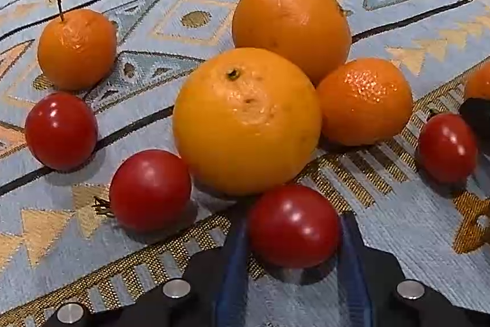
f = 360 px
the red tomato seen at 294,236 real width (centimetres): 3.0
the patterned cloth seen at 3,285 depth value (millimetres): 98
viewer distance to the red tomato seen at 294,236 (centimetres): 10.7
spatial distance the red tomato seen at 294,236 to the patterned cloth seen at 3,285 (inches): 4.7
